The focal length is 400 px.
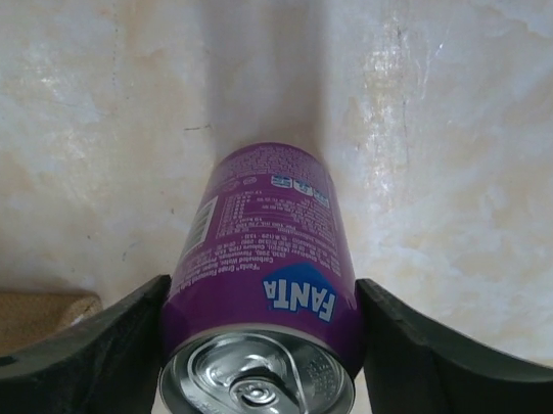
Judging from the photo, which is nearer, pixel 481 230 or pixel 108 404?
pixel 108 404

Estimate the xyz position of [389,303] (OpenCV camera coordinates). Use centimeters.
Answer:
(3.1, 2.6, 10.8)

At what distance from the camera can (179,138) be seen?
19.3 cm

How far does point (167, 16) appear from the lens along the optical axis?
0.544 feet

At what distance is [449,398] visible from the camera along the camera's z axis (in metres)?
0.066

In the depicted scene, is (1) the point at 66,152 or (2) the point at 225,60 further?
(1) the point at 66,152

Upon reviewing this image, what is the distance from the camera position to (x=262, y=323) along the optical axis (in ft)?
0.311

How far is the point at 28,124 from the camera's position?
0.625ft

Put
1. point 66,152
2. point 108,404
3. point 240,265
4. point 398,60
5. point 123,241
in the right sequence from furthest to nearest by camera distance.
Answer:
point 123,241
point 66,152
point 398,60
point 240,265
point 108,404

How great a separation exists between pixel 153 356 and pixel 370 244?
5.63 inches

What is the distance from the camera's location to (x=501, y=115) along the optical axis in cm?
18.4

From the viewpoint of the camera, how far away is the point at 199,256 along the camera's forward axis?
11.8cm

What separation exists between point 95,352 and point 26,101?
0.503 feet

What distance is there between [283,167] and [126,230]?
0.107 metres

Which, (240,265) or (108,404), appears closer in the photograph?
(108,404)

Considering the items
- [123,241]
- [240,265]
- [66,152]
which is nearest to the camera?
[240,265]

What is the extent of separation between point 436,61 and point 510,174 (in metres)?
0.071

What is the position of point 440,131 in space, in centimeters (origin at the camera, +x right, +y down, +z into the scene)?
(7.6, -3.5, 18.8)

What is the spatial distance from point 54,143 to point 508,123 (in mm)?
216

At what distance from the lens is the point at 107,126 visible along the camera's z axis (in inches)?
7.49

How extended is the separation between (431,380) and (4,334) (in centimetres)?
24.9

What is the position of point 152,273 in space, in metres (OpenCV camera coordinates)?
(-0.073, 0.040, 0.236)

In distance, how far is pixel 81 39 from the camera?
0.561ft
